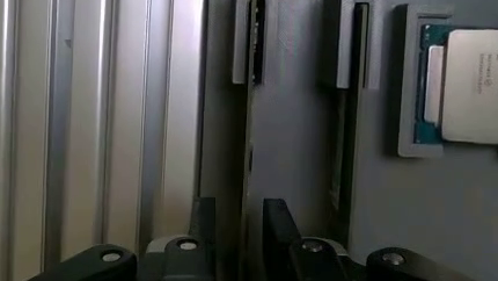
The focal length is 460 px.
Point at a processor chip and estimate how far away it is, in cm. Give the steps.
Pixel: (496, 67)
Edge pixels: (490, 143), (497, 30)
Apparent size = √((497 − 490)² + (143 − 30)²) = 113 px
Actual size ≈ 4.2 cm
Depth = focal length × actual size ÷ apparent size = 460 × 4.2 ÷ 113 = 17.1 cm
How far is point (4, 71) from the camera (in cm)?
18.9
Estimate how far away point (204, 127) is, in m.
0.187
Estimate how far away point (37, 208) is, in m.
0.191
